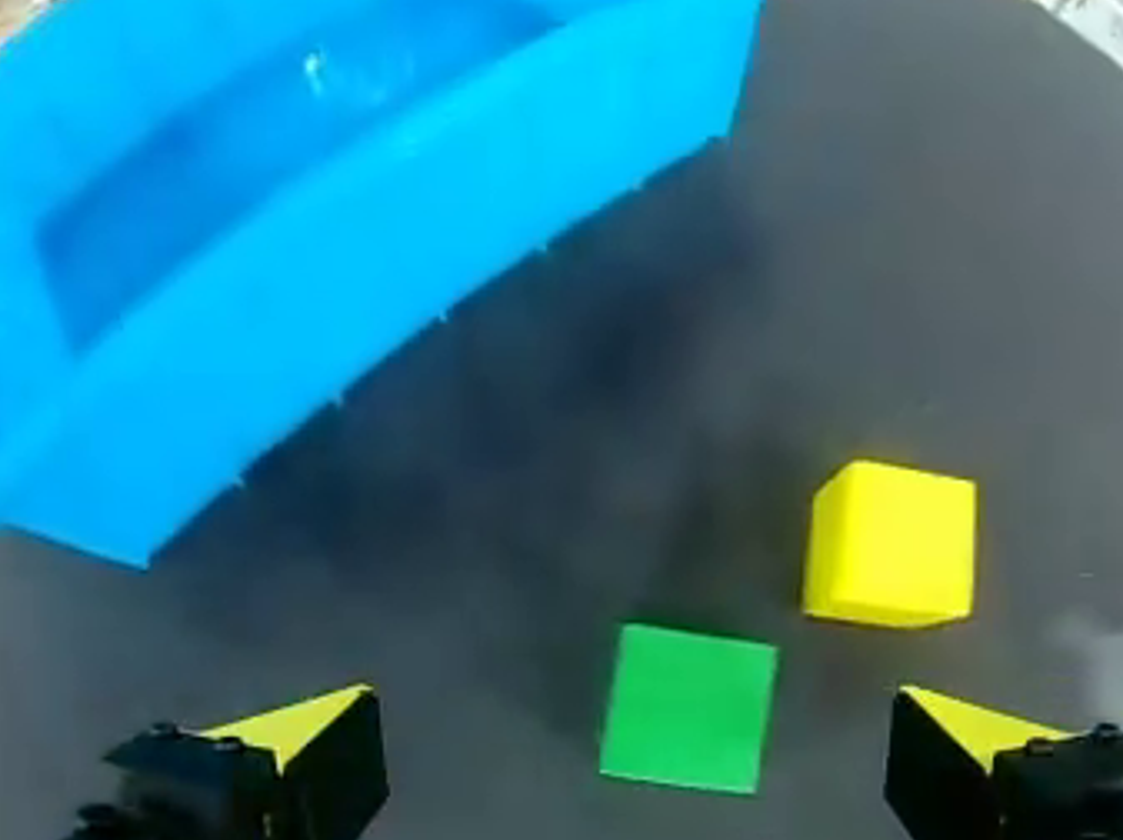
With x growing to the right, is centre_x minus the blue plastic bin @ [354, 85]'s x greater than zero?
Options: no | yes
yes
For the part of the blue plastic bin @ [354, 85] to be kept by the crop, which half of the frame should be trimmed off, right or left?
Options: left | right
right
